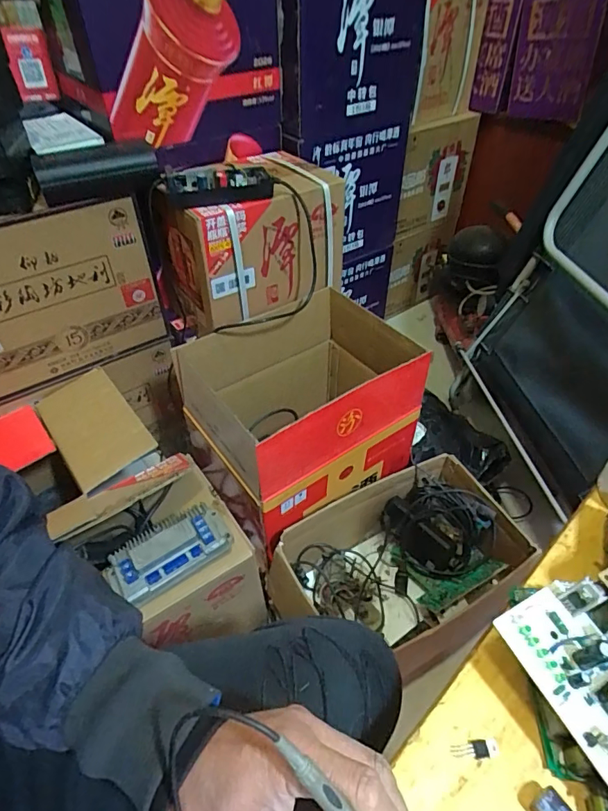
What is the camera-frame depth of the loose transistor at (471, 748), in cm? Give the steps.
Opposite edges: (450, 749), (498, 749)
Actual size across the line of sight ~ 3.2 cm
Size in pixels = 498 - 450 = 48 px
Focal length ~ 470 px
Depth = focal length * actual size / size in pixels = 470 * 3.2 / 48 = 31.3 cm
